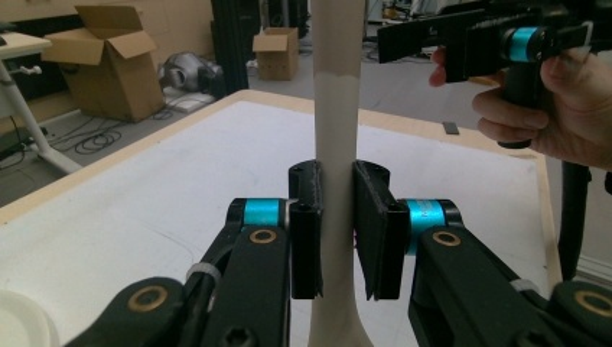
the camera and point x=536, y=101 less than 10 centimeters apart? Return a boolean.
false
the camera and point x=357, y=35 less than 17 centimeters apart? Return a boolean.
true
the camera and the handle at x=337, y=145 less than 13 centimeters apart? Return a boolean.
true
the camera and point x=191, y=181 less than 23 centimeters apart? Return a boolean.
false
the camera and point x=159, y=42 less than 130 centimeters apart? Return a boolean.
false
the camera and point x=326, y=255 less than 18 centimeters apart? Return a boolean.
true
